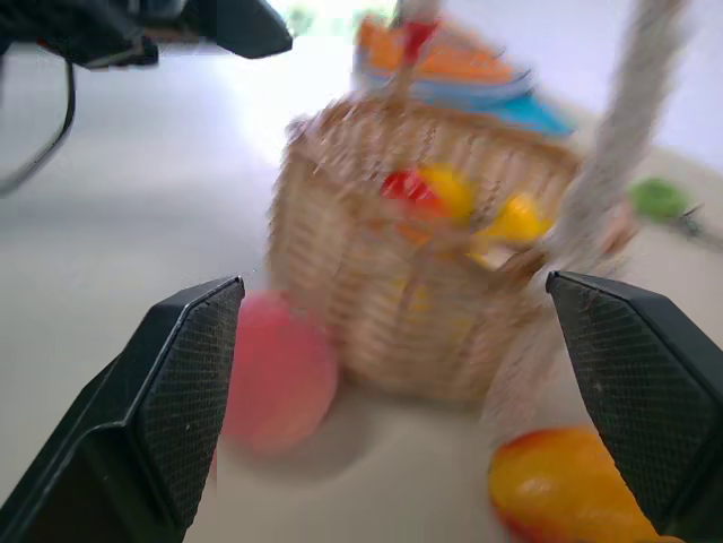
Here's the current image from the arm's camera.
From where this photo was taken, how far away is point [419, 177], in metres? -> 0.329 m
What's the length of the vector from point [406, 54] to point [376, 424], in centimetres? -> 23.4 cm
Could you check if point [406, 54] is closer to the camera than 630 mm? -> yes
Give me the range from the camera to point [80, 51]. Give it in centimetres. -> 16.1 cm
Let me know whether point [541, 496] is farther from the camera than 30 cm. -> no
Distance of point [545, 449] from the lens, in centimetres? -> 19.4 cm
